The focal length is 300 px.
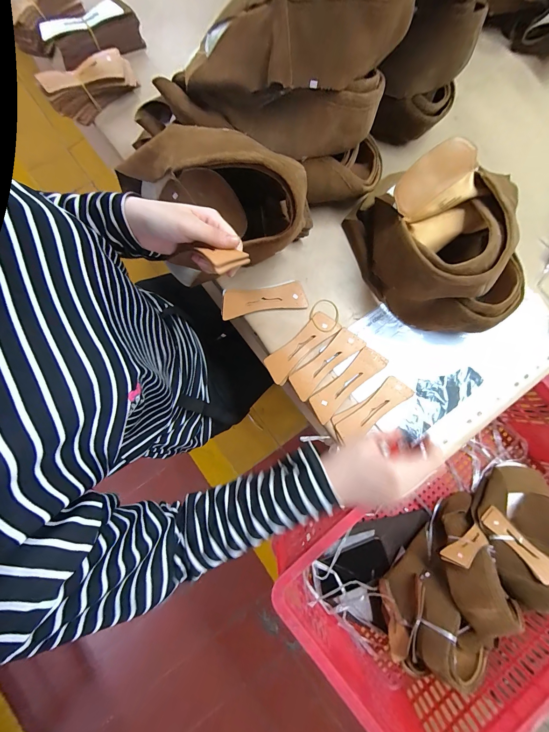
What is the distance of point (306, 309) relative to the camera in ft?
1.51

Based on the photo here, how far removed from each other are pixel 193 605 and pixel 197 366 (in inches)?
44.04

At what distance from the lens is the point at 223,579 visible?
114.2cm

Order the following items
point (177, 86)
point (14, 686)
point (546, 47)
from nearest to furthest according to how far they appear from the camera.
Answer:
point (177, 86) → point (546, 47) → point (14, 686)

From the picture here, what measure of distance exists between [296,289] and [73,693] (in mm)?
1576

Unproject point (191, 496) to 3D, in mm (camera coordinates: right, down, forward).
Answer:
(-113, 177, 405)

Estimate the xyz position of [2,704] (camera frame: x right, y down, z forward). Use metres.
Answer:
(-0.926, 1.153, 1.015)

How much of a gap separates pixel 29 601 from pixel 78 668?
138.8 centimetres

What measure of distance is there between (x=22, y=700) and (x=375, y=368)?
1.64 metres

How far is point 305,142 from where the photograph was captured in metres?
0.37

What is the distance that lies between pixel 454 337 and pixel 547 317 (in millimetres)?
149

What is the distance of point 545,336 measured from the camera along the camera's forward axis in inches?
18.03

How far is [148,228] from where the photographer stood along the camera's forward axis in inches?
12.67

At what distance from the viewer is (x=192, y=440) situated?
0.55m

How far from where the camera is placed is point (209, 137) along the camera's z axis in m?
0.36

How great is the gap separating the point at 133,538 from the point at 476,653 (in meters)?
0.67

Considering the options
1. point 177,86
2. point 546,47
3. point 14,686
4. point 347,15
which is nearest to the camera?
point 347,15

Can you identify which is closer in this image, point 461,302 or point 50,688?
point 461,302

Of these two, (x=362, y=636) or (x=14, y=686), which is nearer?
(x=362, y=636)

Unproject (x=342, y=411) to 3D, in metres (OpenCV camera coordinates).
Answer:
(0.101, 0.067, 0.439)

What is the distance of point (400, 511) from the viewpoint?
646 millimetres

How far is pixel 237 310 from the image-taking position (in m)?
0.45

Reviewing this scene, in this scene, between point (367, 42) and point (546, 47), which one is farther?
point (546, 47)
